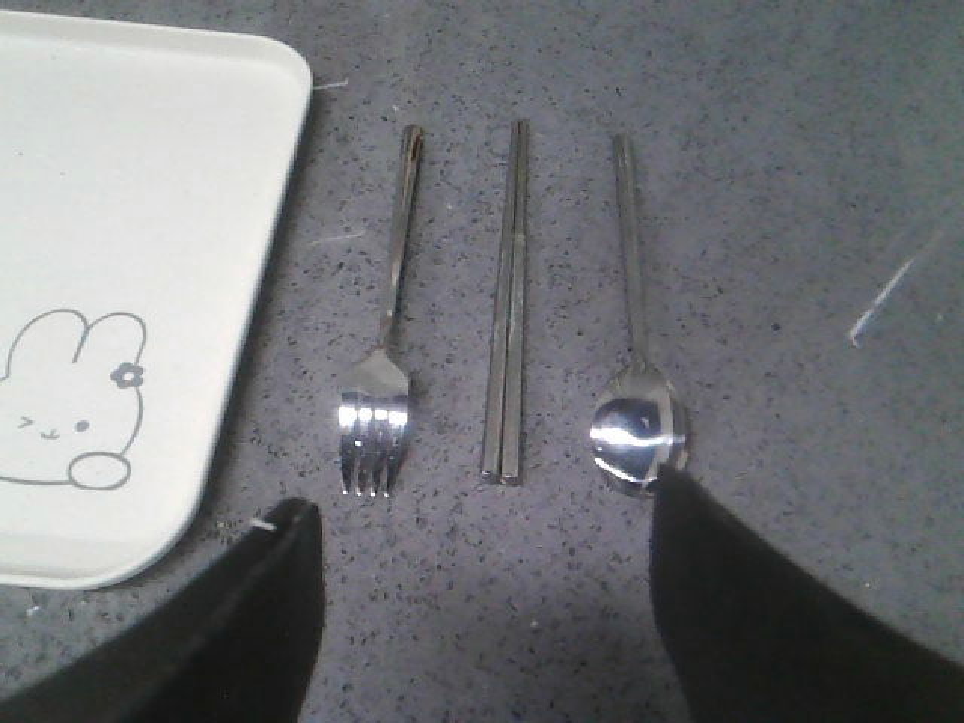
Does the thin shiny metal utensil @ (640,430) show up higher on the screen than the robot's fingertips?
yes

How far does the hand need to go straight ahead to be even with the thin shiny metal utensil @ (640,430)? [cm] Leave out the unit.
14.7

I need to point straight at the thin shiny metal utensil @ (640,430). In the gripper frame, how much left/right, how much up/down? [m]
0.056 right, 0.054 down

